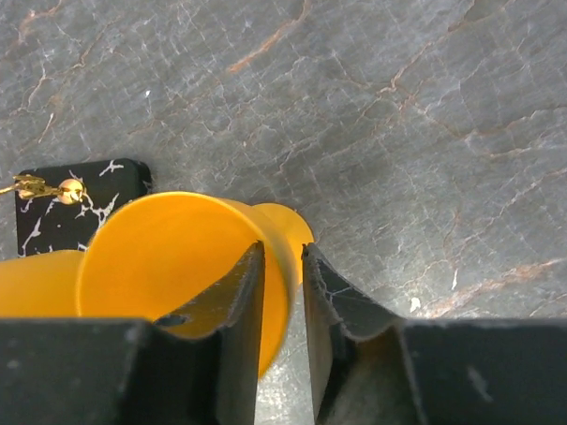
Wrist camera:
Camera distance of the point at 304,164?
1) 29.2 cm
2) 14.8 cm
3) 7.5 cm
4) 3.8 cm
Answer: 1) 29.2 cm
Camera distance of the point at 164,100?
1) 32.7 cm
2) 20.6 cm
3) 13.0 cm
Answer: 1) 32.7 cm
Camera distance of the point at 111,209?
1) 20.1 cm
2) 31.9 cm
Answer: 2) 31.9 cm
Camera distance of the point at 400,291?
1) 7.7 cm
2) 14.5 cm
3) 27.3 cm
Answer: 3) 27.3 cm
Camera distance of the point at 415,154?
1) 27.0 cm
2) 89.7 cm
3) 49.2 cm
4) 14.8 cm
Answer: 1) 27.0 cm
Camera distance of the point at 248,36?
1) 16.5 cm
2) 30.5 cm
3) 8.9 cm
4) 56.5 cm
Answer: 2) 30.5 cm
